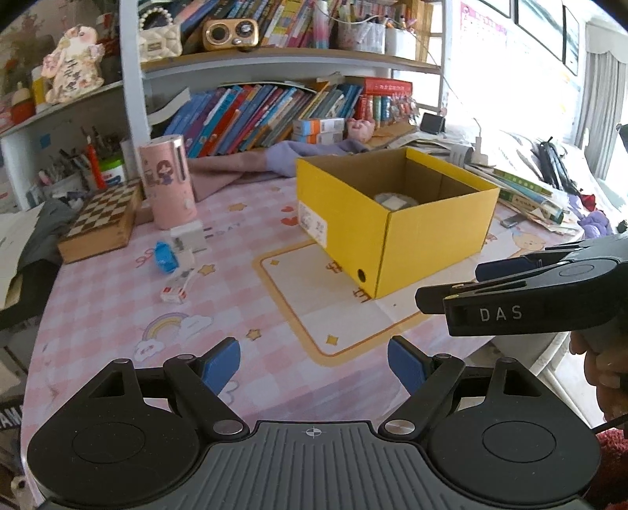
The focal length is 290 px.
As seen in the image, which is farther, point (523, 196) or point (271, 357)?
point (523, 196)

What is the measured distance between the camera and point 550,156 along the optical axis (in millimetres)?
1368

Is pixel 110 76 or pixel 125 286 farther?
pixel 110 76

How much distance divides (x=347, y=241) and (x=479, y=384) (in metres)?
0.301

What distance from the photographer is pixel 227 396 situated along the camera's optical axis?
0.251m

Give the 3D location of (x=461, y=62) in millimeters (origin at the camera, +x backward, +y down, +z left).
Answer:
(-1092, -1083, -756)

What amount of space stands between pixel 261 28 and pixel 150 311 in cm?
74.1

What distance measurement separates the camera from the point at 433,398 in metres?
0.071

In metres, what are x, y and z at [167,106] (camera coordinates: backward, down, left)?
(-0.559, -0.395, 0.357)

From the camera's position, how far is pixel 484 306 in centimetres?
12.8

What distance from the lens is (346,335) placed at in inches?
12.34

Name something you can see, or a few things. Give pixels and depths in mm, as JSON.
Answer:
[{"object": "flat red-and-white packet", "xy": [175, 292], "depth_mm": 345}]

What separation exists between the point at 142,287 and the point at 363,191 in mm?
409

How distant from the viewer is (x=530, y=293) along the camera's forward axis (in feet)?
0.349

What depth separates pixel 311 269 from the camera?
15.95 inches

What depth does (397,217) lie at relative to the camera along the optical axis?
28.9cm

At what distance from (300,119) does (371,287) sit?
63.3cm

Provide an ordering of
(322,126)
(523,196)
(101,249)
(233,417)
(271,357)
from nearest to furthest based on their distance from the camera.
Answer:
(233,417)
(271,357)
(101,249)
(523,196)
(322,126)
